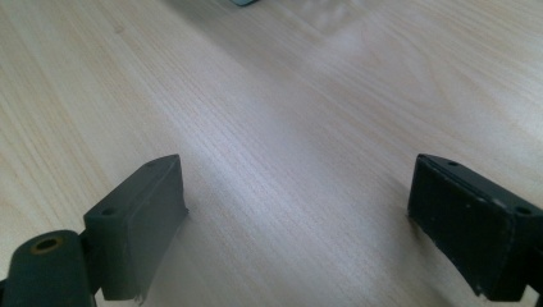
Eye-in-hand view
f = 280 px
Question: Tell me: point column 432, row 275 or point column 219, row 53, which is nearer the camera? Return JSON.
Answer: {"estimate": "point column 432, row 275"}

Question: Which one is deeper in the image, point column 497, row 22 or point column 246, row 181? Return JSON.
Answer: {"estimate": "point column 497, row 22"}

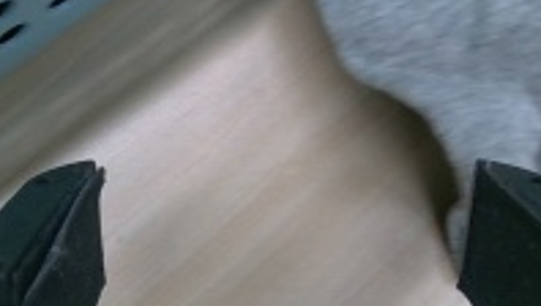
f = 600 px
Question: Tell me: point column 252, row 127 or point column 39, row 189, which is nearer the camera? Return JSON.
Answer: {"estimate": "point column 39, row 189"}

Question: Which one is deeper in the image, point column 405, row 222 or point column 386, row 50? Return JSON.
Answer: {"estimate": "point column 405, row 222"}

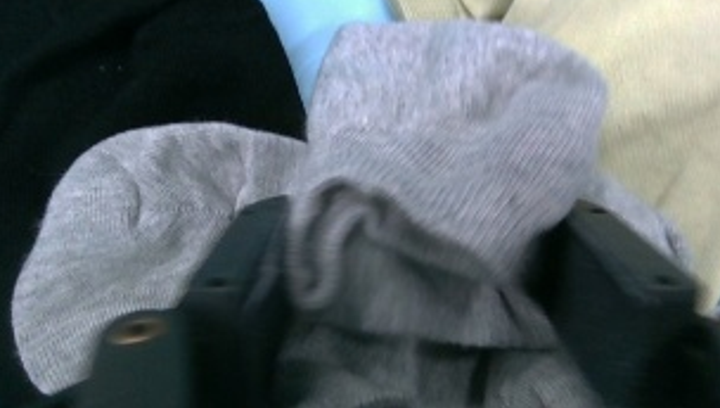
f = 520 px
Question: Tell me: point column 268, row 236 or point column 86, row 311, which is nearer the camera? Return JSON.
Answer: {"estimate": "point column 268, row 236"}

